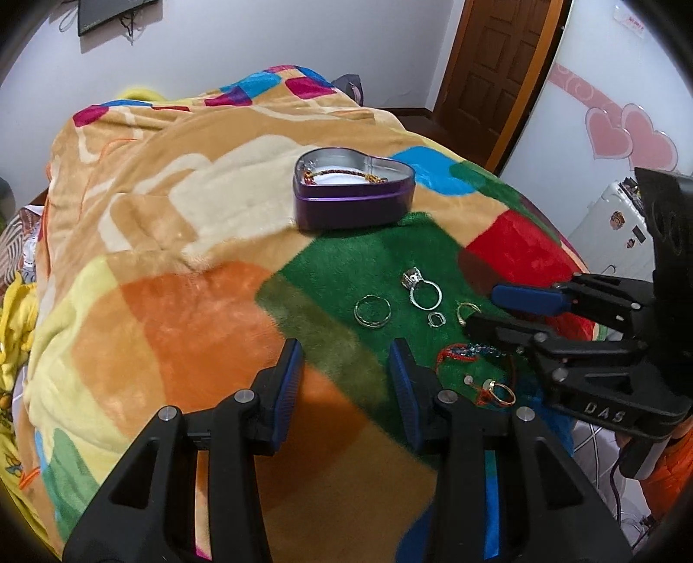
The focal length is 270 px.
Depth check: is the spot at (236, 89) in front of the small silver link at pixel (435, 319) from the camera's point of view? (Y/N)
N
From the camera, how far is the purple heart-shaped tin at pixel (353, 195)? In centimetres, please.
The depth is 17.3 centimetres.
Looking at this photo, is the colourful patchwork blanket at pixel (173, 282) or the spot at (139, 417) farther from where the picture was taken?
The colourful patchwork blanket at pixel (173, 282), I'd say.
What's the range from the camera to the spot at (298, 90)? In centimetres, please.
The camera is 55.7 centimetres from the spot at (298, 90).
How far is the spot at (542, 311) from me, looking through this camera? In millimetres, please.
It's 141 millimetres away.
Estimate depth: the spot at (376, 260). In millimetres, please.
184 millimetres or so.
